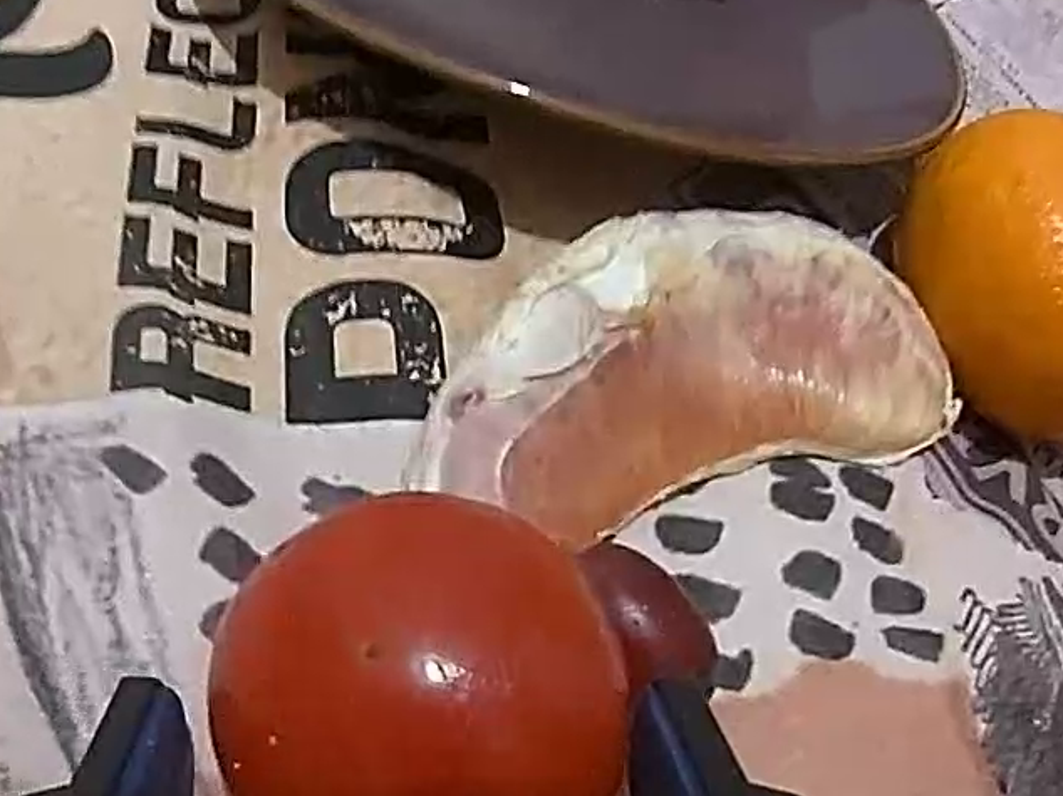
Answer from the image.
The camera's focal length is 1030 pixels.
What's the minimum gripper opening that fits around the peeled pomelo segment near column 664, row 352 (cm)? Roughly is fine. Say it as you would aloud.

Four centimetres

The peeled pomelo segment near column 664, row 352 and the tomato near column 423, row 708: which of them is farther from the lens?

The peeled pomelo segment

